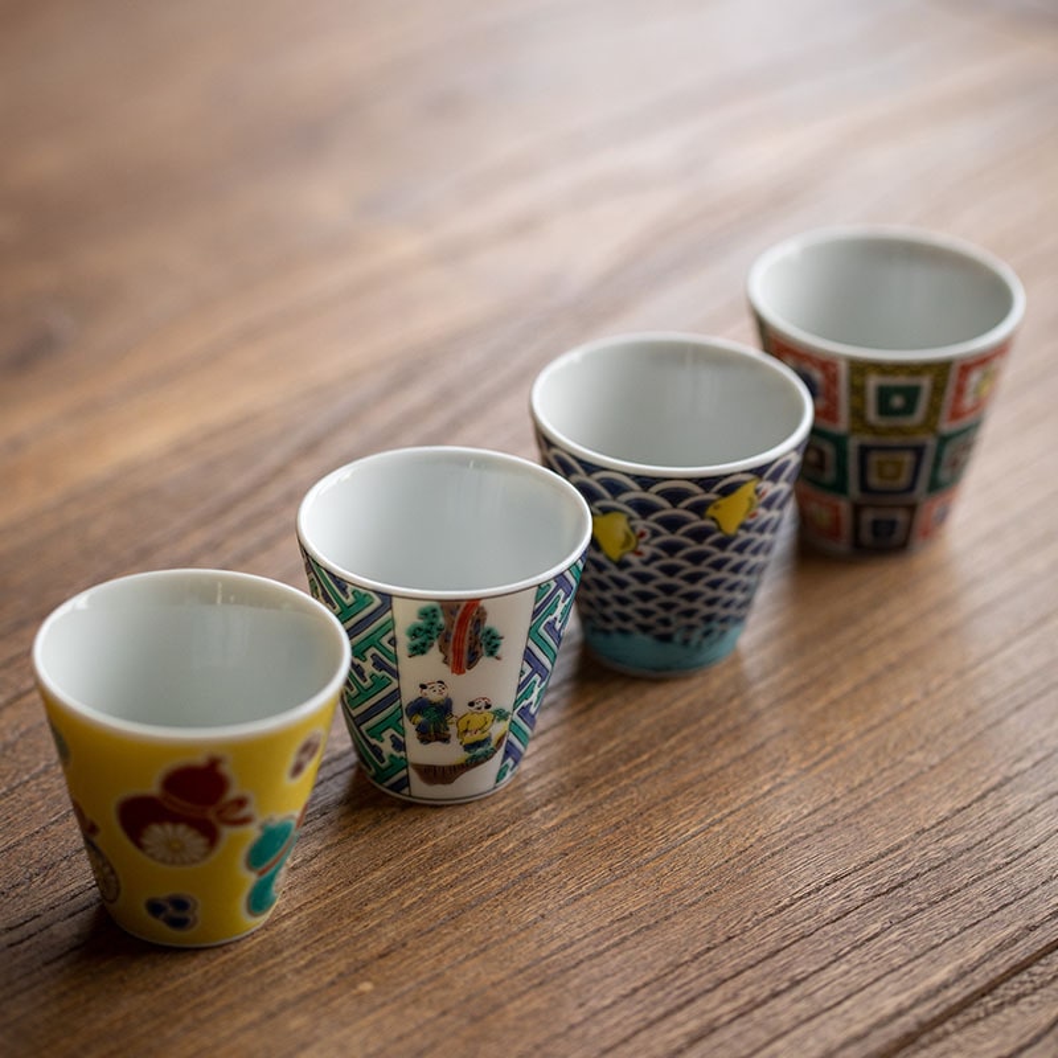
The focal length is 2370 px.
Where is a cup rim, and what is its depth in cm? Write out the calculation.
Location: (197, 732)
Edge pixels: (33, 665), (351, 657)
Apparent size = sqrt((351 - 33)^2 + (665 - 657)^2) = 318 px
Real size: about 6.1 cm
Depth = focal length * real size / apparent size = 2370 * 6.1 / 318 = 45.5 cm
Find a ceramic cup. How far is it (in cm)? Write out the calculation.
Location: (189, 739)
Edge pixels: (187, 946), (192, 570)
Apparent size = sqrt((192 - 187)^2 + (946 - 570)^2) = 376 px
Real size: about 7.6 cm
Depth = focal length * real size / apparent size = 2370 * 7.6 / 376 = 47.9 cm
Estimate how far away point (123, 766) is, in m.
0.456
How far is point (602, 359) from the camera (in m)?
0.593
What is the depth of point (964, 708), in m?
0.565
